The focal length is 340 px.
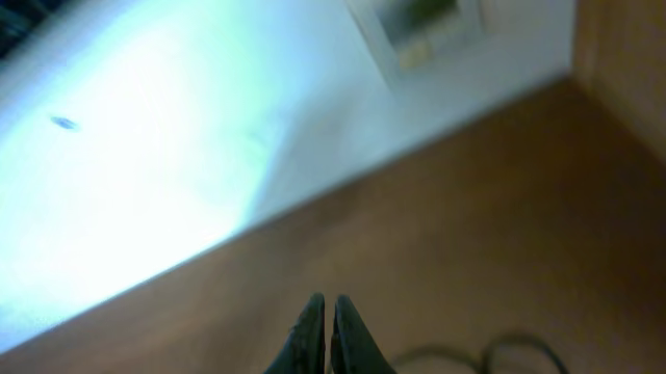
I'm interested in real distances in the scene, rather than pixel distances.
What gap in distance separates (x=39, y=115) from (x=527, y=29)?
1.917 ft

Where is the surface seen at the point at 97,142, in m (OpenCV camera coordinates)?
(-0.288, -0.054, 0.414)

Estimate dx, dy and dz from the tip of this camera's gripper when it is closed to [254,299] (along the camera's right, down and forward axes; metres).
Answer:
(-0.124, 0.153, 0.462)

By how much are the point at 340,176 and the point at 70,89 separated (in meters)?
0.38

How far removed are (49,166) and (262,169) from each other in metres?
0.27

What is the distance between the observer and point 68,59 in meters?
0.34

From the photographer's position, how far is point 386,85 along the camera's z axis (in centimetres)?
44.2

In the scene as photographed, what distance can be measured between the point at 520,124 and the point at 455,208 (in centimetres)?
15.7

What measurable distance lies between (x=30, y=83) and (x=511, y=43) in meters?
0.56

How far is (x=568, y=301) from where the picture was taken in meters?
0.36

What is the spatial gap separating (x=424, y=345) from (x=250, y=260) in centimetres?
32.6

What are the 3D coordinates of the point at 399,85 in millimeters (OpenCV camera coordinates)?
(91, -132, 444)

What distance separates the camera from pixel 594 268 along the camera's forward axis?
14.42 inches

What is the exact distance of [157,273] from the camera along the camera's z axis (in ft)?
2.29

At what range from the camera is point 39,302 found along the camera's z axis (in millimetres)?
689

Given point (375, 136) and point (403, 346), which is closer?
point (403, 346)

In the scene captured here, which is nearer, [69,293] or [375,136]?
[375,136]

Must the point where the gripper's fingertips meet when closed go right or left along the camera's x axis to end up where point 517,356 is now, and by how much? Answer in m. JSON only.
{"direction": "right", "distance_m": 0.203}

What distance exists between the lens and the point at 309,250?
1.808 ft

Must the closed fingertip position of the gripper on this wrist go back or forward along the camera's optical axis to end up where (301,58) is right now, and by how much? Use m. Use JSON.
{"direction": "forward", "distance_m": 0.291}

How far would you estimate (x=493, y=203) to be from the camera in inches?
17.69

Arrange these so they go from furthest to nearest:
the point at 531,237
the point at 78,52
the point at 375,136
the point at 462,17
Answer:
1. the point at 375,136
2. the point at 531,237
3. the point at 462,17
4. the point at 78,52

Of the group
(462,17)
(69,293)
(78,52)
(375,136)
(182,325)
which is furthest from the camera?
(69,293)

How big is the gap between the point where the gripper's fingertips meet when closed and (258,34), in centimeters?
33.2

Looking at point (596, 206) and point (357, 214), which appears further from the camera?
point (357, 214)

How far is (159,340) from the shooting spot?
61.3 centimetres

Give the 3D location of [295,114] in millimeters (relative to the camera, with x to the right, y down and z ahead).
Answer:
(-46, -95, 449)
